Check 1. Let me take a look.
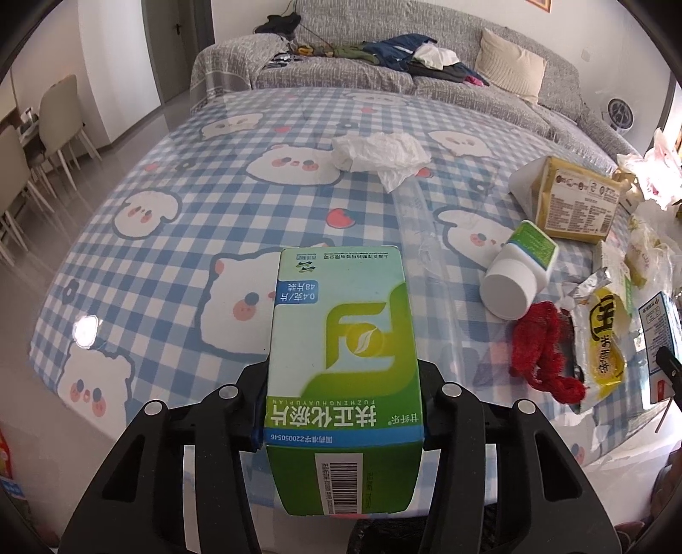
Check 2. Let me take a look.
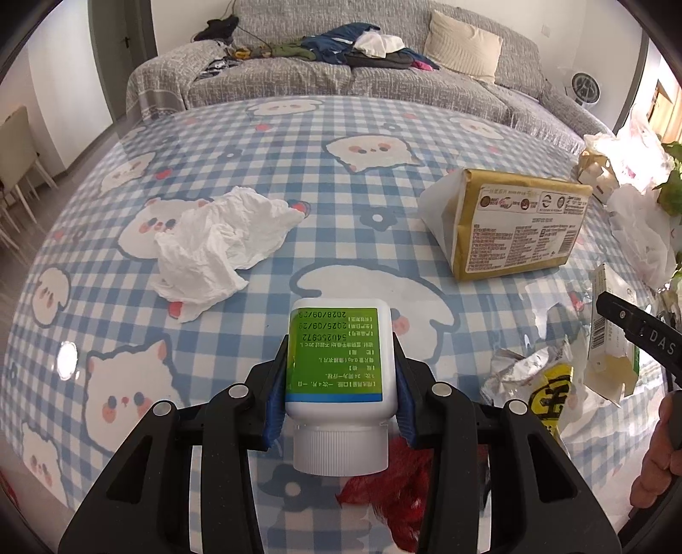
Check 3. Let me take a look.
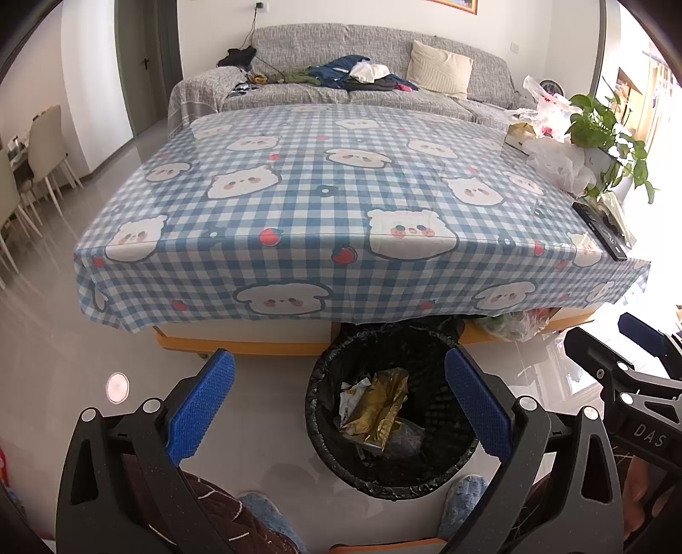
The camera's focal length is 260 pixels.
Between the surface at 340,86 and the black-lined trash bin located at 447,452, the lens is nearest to the black-lined trash bin located at 447,452.
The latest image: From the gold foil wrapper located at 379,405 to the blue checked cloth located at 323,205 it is 37.3 cm.
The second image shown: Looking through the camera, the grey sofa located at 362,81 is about 71.3 cm away.
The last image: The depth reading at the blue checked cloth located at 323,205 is 29.6 cm.
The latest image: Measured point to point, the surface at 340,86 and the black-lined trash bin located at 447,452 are 146.7 cm apart.
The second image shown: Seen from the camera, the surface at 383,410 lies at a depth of 7.8 cm.
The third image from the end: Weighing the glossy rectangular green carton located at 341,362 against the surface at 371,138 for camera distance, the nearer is the glossy rectangular green carton located at 341,362.
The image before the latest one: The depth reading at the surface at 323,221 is 20.6 cm.
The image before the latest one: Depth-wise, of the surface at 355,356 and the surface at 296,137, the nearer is the surface at 355,356.
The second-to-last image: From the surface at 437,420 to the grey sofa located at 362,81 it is 97.3 cm.
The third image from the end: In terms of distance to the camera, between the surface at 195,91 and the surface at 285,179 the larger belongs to the surface at 195,91.
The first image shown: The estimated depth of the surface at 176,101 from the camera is 209.8 cm.
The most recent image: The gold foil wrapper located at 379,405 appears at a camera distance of 45.4 cm.
